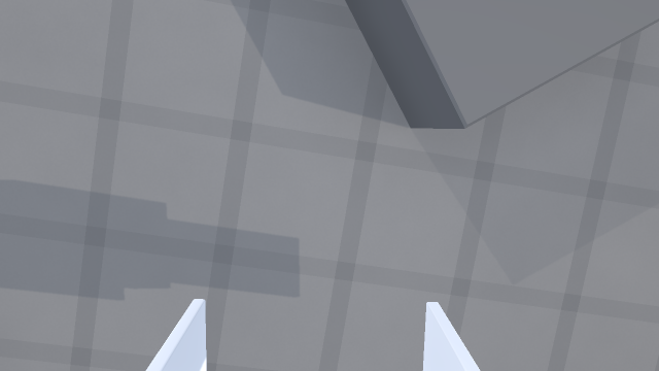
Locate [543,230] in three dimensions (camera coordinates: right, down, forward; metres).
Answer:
(0.086, 0.018, 0.193)

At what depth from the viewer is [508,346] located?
198mm

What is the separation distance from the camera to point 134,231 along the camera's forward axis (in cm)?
18.0

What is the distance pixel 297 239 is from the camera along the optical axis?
18.6 centimetres

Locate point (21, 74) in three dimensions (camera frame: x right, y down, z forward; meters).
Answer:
(-0.109, -0.039, 0.170)

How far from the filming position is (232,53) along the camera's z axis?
6.90 inches

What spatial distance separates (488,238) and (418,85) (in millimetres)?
79

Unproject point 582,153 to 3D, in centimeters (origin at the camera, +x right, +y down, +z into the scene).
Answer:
(10.0, -1.3, 19.1)

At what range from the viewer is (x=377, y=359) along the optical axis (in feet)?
0.636

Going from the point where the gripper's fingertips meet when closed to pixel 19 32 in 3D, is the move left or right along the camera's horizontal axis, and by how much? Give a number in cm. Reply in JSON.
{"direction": "left", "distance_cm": 10.5}

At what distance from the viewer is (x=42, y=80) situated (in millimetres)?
171

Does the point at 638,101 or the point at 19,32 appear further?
the point at 638,101

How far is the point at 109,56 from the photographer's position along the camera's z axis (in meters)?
0.172

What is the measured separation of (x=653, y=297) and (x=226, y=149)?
0.605 feet

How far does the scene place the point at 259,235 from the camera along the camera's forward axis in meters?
0.184

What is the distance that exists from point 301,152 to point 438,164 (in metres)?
0.053

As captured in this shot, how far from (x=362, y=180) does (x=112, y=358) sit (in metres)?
0.118

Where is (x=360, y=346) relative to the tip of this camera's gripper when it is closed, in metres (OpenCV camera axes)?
(0.017, 0.020, 0.049)

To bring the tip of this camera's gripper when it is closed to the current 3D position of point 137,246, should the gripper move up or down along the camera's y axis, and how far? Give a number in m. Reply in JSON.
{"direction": "up", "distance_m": 0.022}

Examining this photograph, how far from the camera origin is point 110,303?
0.599 feet

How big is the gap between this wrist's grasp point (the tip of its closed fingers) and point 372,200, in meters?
0.061

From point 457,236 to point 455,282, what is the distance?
0.019 metres

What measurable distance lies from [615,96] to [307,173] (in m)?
0.124
